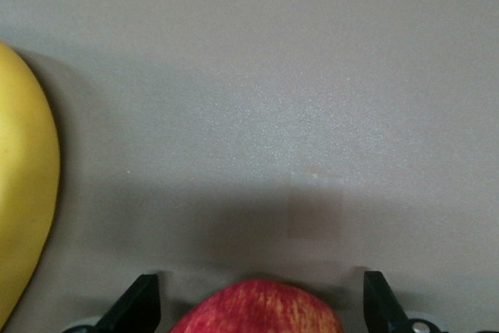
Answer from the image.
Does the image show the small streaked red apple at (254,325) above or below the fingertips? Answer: Below.
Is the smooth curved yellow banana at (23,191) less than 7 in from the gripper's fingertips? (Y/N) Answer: Y.
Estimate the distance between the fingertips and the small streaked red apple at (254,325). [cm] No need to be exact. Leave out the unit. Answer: 5
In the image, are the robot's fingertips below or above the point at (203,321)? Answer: Above.
